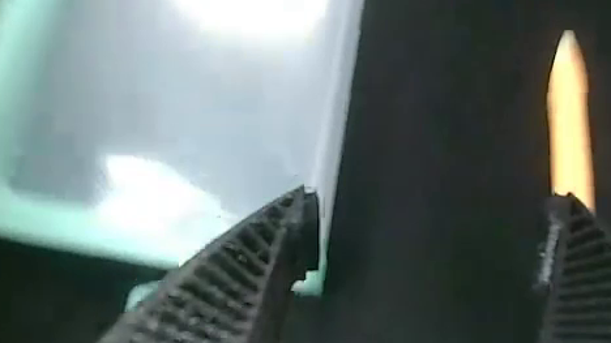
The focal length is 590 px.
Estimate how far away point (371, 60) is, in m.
0.197
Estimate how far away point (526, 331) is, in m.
0.170
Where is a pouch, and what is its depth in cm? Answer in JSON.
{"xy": [199, 18], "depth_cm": 20.5}
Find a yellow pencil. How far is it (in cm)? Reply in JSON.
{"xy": [569, 128], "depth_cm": 18.0}
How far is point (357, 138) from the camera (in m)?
0.189
